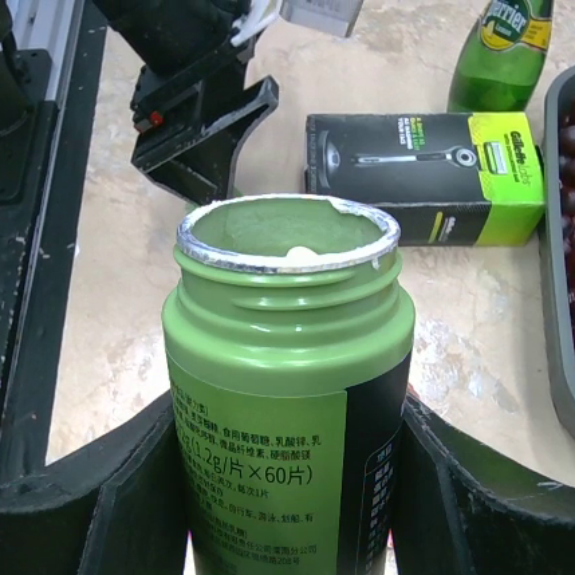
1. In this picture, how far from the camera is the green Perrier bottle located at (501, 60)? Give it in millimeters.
Approximately 399 mm.
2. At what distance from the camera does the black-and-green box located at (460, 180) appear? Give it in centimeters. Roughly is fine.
Around 40 cm.
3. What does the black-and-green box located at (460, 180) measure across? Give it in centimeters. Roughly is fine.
My estimate is 11 cm.
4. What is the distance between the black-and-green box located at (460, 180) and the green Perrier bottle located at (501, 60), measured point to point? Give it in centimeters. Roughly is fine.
My estimate is 10 cm.
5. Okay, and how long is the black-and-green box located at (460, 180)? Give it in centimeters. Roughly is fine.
Around 18 cm, longest side.
